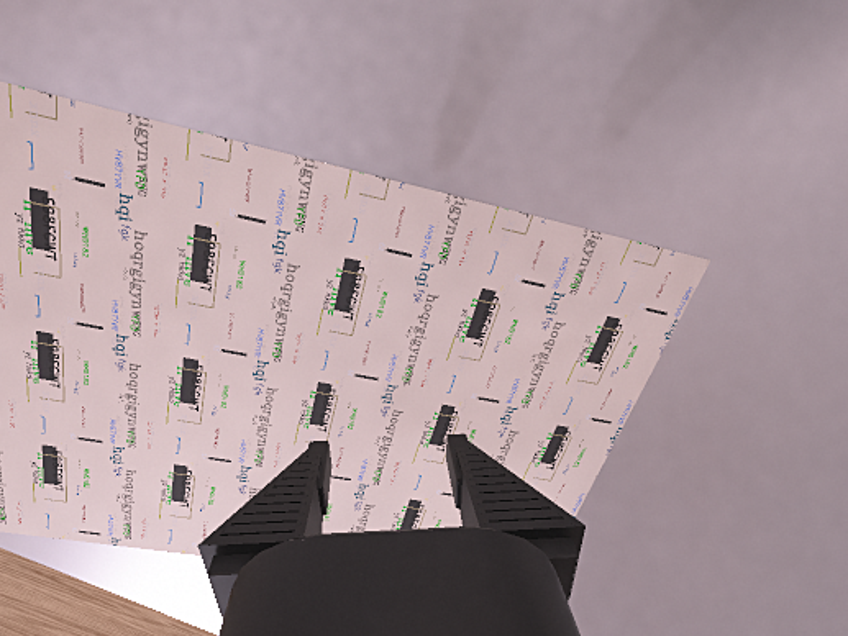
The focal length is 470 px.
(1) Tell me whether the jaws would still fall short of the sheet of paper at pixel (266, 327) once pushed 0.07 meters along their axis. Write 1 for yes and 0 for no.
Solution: 0
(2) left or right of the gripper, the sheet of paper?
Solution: The sheet of paper? left.
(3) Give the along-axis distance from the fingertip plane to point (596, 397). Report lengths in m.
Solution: 0.05 meters along the approach axis.
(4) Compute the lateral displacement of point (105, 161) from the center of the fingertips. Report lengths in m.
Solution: About 0.10 meters to the left.
